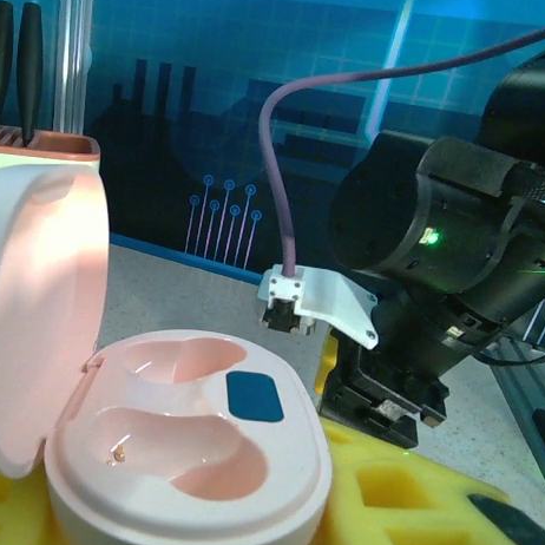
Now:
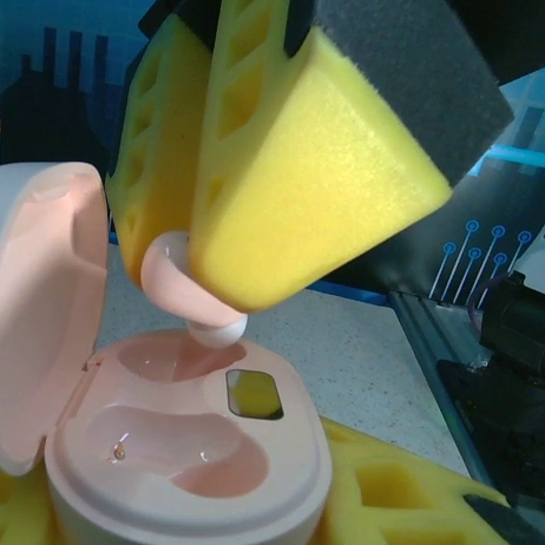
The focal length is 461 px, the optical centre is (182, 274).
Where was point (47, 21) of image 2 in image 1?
[139, 54]
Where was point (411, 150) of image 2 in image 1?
out of view
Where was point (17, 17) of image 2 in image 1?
[112, 50]
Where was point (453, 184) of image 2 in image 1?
moved
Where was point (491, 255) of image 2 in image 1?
out of view
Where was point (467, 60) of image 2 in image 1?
out of view
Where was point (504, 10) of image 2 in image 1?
out of view
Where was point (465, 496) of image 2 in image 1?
on the gripper
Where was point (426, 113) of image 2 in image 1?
out of view
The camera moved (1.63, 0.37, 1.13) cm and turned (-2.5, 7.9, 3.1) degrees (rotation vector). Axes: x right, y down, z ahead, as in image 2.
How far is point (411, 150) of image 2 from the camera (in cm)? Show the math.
Same point in image 1: out of view, so can't triangulate
Depth by eye ≈ 6.5 cm
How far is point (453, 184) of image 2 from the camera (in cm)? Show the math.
Same point in image 1: it moved, so can't triangulate
Depth by eye ≈ 7.1 cm
